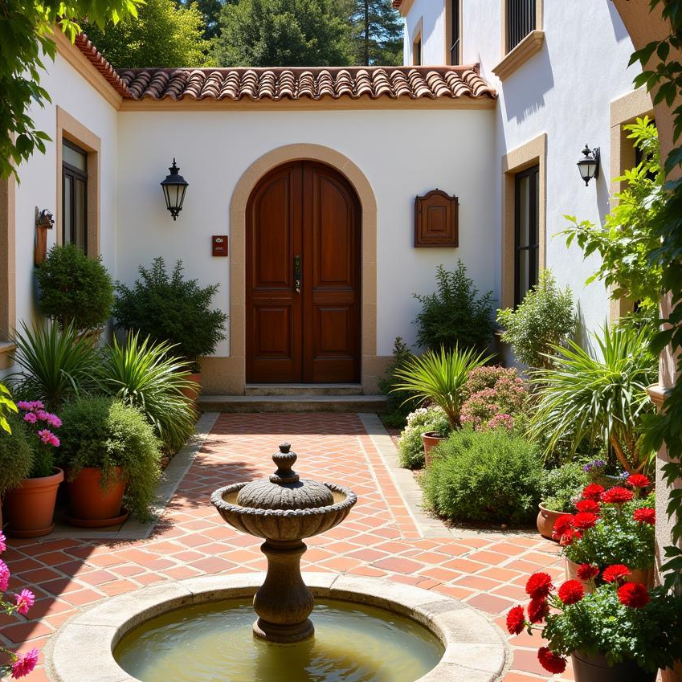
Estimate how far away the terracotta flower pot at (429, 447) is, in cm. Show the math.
Opposite edges: (441, 436), (425, 465)
True size ≈ 29.0 cm
Apparent size = √((441 - 425)² + (465 - 436)²) = 33 px
Focal length ≈ 860 px
Distance = focal length × true size / apparent size = 860 × 29.0 / 33 = 755.8 cm
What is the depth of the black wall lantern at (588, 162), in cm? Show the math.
Opposite edges: (590, 148), (586, 185)
True size ≈ 31.1 cm
Apparent size = √((590 - 586)² + (185 - 148)²) = 37 px
Distance = focal length × true size / apparent size = 860 × 31.1 / 37 = 722.9 cm
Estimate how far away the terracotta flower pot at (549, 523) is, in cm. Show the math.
Opposite edges: (554, 509), (543, 538)
True size ≈ 19.5 cm
Apparent size = √((554 - 543)² + (538 - 509)²) = 31 px
Distance = focal length × true size / apparent size = 860 × 19.5 / 31 = 541.0 cm
